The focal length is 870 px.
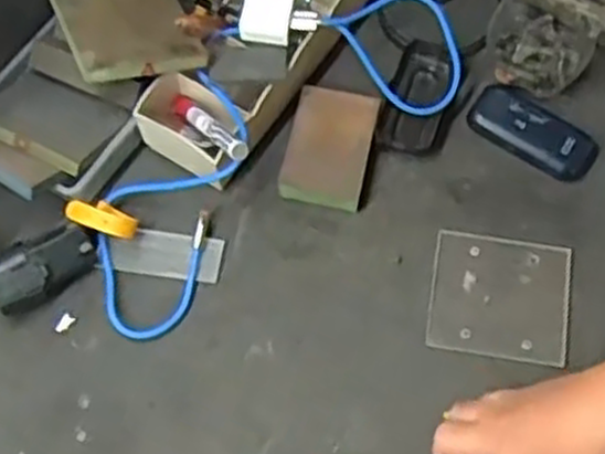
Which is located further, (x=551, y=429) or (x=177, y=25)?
(x=177, y=25)

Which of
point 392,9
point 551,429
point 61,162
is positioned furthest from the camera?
point 392,9

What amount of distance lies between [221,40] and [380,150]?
165mm

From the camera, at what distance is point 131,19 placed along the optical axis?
2.365ft

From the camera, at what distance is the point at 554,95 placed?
775 millimetres

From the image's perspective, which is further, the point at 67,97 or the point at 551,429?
the point at 67,97

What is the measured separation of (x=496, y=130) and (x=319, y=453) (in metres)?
0.31

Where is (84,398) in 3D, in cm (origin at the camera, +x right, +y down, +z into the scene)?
(-16.9, 13.3, 68.5)

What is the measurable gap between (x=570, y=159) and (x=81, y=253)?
41.6 cm

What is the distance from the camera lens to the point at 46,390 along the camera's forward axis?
68.7 cm

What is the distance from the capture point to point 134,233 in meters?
0.71

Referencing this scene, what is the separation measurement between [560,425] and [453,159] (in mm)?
282

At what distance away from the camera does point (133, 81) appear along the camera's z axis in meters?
0.71

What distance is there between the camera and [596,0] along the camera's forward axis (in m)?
0.78

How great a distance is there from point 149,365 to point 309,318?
0.431ft

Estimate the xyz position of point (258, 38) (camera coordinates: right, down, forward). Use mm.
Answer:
(-37, -159, 737)

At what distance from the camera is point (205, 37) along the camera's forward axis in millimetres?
715

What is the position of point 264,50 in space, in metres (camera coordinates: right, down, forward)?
(-0.032, -0.149, 0.735)

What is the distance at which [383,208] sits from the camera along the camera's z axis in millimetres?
739

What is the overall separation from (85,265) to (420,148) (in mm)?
296

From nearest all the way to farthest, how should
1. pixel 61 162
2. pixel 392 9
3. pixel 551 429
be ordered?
pixel 551 429
pixel 61 162
pixel 392 9

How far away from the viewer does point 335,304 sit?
0.70m

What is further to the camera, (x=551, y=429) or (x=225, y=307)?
(x=225, y=307)
